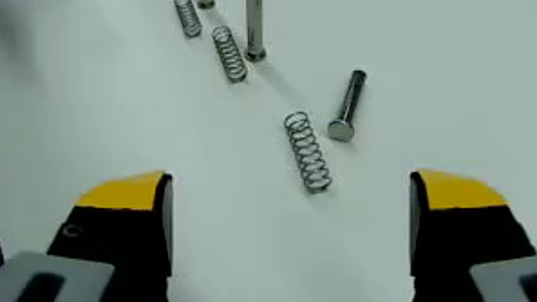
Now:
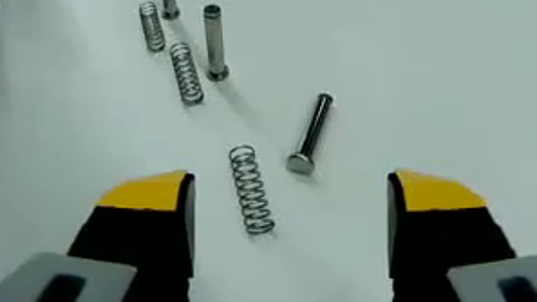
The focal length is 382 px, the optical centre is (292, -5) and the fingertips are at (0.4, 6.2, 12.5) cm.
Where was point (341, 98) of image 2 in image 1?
[373, 77]
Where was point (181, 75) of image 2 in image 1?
[224, 55]
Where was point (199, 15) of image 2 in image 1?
out of view
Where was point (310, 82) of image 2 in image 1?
[343, 62]
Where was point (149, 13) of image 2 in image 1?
[184, 3]
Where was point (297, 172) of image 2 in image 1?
[336, 140]
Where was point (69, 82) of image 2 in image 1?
[107, 64]
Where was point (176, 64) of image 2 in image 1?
[218, 46]
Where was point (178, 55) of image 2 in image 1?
[220, 38]
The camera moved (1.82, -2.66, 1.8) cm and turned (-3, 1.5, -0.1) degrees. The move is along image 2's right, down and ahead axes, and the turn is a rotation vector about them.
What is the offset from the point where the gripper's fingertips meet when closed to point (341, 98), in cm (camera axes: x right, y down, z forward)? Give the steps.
Match in image 1: (373, 77)
Lens distortion: small
Without the rotation = (373, 77) rotated by (3, -1.5, 0.1) degrees = (362, 56)
Disparity in y = 56 − 98 = -42 px
Pixels from centre = 56 − (-5) = 61 px
Depth = (focal length × move down − pixels from centre × move ahead) / disparity = (382 × (-2.66) − 61 × 1.8) / (-42) = (-1016.12 − 109.8) / (-42) = -1125.92 / (-42) = 26.8 cm
Right of the camera ≈ 3.5 cm
Down from the camera ≈ 7.5 cm
From the fingertips = (right, down, depth) − fingertips = (3.5, 7.5, 26.8) − (0.4, 6.2, 12.5) = (3.1, 1.3, 14.3) cm
Would the fingertips close on that exact spot? no
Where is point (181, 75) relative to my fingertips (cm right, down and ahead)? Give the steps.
Match in image 1: (224, 55)
Lens distortion: small
Without the rotation = (224, 55) rotated by (3, -1.5, 0.1) degrees = (214, 35)
Disparity in y = 35 − 75 = -40 px
Pixels from centre = 35 − (-5) = 40 px
Depth = (focal length × move down − pixels from centre × move ahead) / disparity = (382 × (-2.66) − 40 × 1.8) / (-40) = (-1016.12 − 72) / (-40) = -1088.12 / (-40) = 27.2 cm
Right of the camera ≈ -8.3 cm
Down from the camera ≈ 5.9 cm
From the fingertips = (right, down, depth) − fingertips = (-8.3, 5.9, 27.2) − (0.4, 6.2, 12.5) = (-8.7, -0.3, 14.7) cm
Would the fingertips close on that exact spot? no
